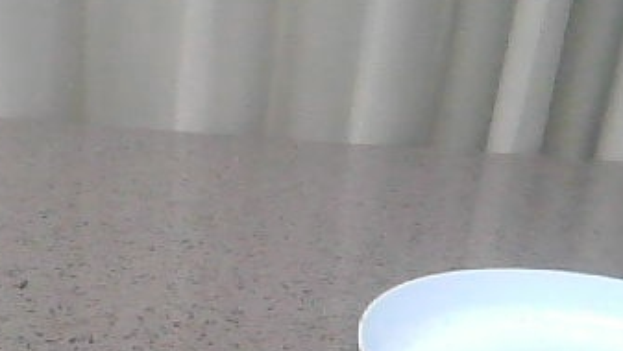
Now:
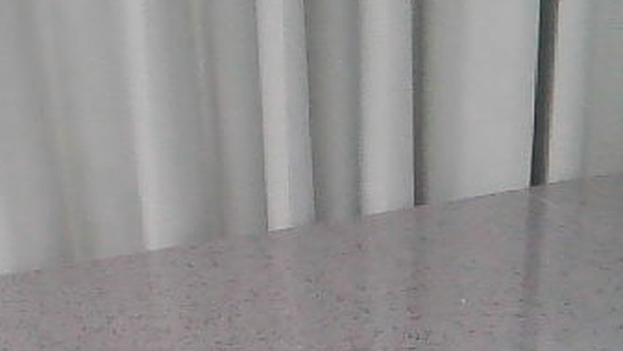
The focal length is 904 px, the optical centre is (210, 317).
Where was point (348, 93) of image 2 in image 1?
[616, 18]
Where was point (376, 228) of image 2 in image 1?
[611, 172]
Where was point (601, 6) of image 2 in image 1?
out of view
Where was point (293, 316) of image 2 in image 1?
[505, 222]
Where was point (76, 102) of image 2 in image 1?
out of view
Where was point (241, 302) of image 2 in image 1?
[446, 200]
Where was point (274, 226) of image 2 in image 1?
[492, 150]
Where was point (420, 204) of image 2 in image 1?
out of view
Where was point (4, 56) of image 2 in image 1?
out of view
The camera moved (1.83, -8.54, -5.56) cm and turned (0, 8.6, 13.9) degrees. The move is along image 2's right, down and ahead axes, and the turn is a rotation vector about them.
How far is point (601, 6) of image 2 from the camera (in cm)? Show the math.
In image 1: out of view, so can't triangulate
Depth ≈ 78.1 cm
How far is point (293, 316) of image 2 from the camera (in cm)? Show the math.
In image 1: (505, 222)
Lens distortion: small
Without the rotation = (505, 222) rotated by (0, -8.6, -13.9) degrees = (332, 176)
Parallax in y = 176 − 316 = -140 px
Pixels from centre = 176 − 317 = -141 px
Depth = (focal length × move down − pixels from centre × move ahead) / parallax = (904 × (-8.54) − (-141) × (-5.56)) / (-140) = (-7720.16 − 783.96) / (-140) = -8504.12 / (-140) = 60.7 cm
